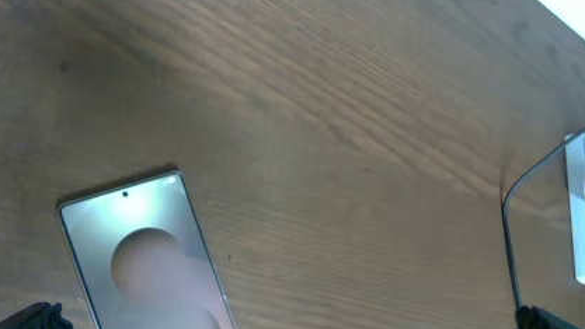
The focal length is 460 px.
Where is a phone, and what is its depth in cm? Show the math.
Position in the image: (162, 315)
Edges: (97, 328), (220, 285)
Span in pixels = sqrt((220 - 97)^2 + (328 - 285)^2) = 130 px
True span ≈ 7.7 cm
Distance from the camera = focal length * true span / span in pixels = 460 * 7.7 / 130 = 27.2 cm
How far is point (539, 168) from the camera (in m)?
0.587
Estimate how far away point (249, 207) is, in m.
0.335
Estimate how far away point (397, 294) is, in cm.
40.2
